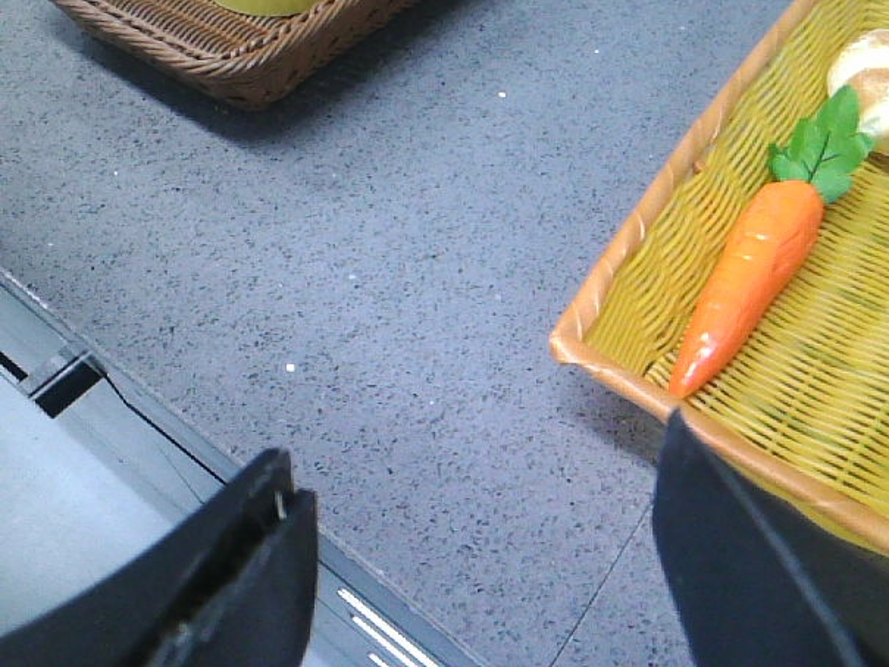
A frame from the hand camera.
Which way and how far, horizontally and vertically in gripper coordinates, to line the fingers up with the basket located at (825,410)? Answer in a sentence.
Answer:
The sideways and vertical offset from the gripper's axis to the basket located at (825,410) is 16.3 centimeters to the right and 9.8 centimeters down.
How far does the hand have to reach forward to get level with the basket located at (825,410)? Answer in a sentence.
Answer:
The fingertips would draw level with the basket located at (825,410) after a forward move of 20.4 centimeters.
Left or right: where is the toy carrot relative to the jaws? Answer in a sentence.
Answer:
Compared with the jaws, the toy carrot is off to the right.
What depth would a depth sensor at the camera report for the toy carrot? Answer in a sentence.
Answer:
Measured from the camera, the toy carrot is 35.8 centimeters away.
